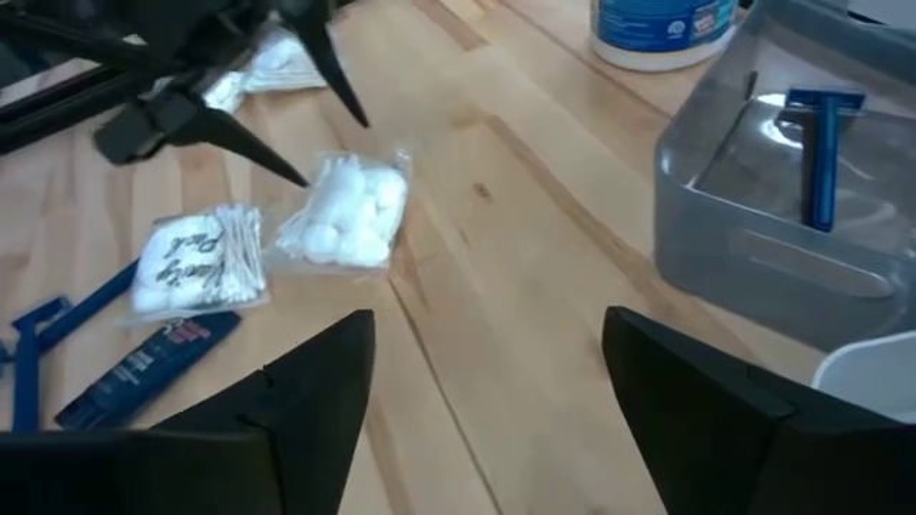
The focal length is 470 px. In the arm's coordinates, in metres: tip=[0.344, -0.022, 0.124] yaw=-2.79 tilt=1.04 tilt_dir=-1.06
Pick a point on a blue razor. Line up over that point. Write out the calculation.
Blue razor: pixel (819, 136)
Spot straight below the gripper: (556, 472)
Error right in the image ≈ 0.177 m
Error up in the image ≈ 0.172 m
Image right, in the arm's axes = (cos(yaw), sin(yaw)) = (cos(-2.79), sin(-2.79)) = (-0.939, -0.344)
Image up, in the arm's axes = (-sin(yaw), cos(yaw)) = (0.344, -0.939)
Move = error right · image right + error up · image up = 0.177 · (-0.939, -0.344) + 0.172 · (0.344, -0.939) = (-0.107, -0.222) m
Target = tip + move = (0.344, -0.022) + (-0.107, -0.222) = (0.237, -0.244) m
Distance to move = √((-0.107)² + (-0.222)²) = 0.246 m
Lined up to begin with (within 0.02 m)? 0.246 ≥ 0.02, so no
